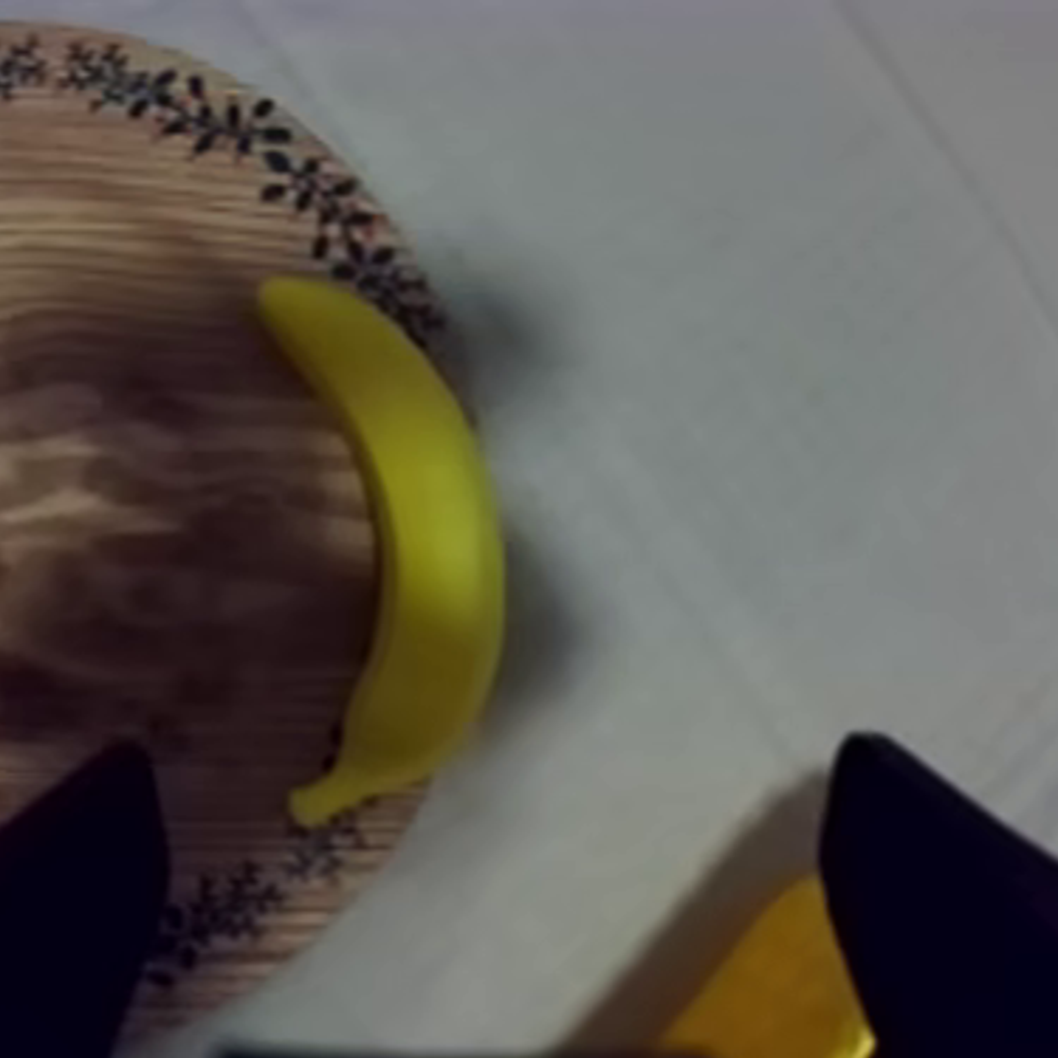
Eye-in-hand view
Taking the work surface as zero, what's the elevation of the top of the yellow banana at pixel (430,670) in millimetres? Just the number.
43
